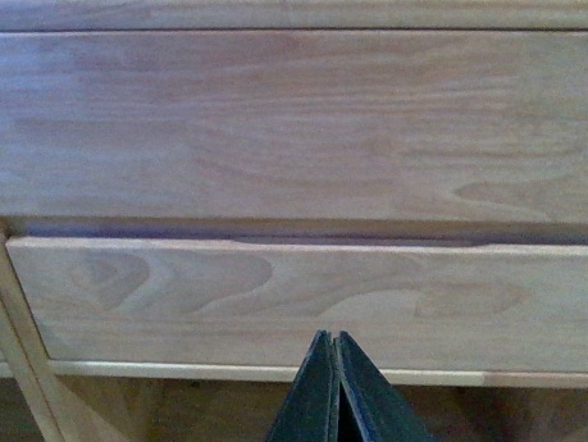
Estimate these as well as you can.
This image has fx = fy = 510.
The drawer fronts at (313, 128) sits 326 millimeters from the camera.
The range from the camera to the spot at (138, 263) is 399 millimeters.
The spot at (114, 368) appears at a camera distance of 470 millimeters.
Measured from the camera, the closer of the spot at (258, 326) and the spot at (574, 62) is the spot at (574, 62).
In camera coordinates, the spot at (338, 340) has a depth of 94 millimeters.
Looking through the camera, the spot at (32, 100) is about 323 millimeters away.
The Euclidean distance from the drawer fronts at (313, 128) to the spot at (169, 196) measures 113 millimeters.
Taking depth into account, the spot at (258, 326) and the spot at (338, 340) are 348 millimeters apart.
